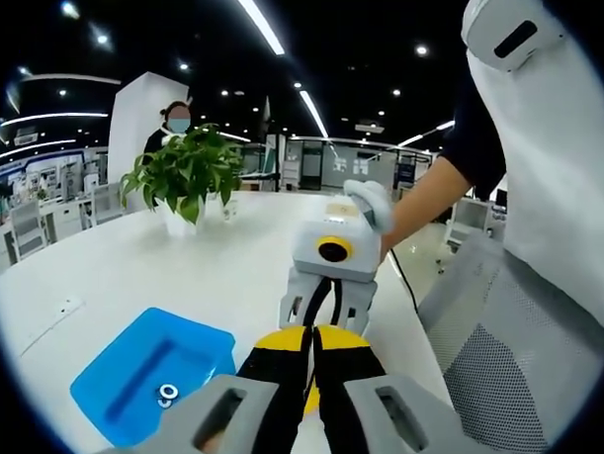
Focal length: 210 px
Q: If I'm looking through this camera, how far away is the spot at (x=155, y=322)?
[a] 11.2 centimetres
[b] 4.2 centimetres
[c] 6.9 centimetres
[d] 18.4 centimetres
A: [d]
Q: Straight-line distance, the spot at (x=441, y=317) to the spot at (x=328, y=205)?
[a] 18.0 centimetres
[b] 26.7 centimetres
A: [b]
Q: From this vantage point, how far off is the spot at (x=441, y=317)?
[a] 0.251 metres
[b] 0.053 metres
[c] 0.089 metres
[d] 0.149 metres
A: [a]
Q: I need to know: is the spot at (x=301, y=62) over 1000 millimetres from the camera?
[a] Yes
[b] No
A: [a]
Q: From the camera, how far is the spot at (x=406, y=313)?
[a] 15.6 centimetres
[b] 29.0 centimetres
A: [b]
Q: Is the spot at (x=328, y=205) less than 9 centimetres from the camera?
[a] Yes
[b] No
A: [b]
